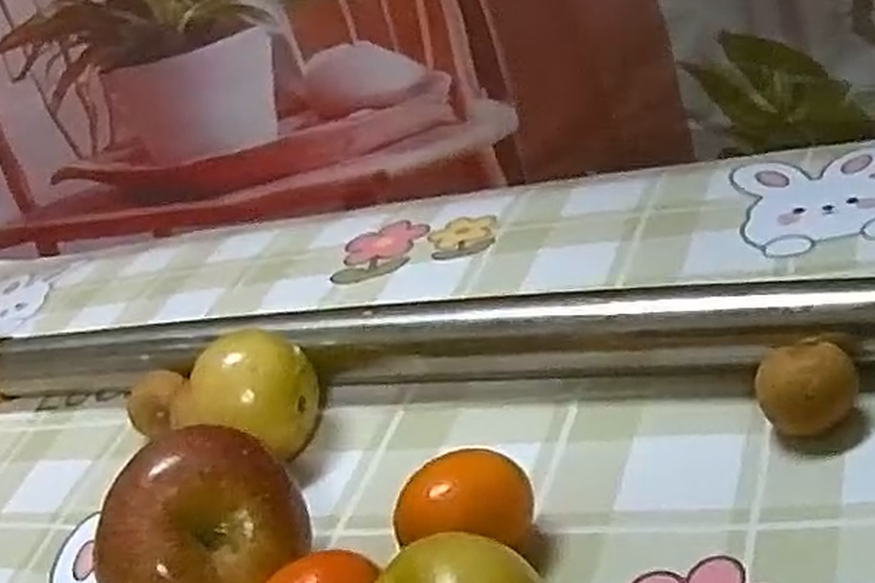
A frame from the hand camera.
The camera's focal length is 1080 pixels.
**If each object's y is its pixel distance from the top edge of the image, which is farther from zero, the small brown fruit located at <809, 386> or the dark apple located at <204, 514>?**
the dark apple

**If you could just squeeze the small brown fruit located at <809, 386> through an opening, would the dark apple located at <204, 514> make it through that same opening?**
no

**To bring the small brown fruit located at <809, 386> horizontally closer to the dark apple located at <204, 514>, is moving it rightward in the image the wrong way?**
yes

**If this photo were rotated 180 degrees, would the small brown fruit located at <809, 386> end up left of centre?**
yes

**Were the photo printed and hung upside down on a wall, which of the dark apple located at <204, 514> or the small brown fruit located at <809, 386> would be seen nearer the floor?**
the small brown fruit

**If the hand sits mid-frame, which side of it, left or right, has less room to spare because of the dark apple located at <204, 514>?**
left

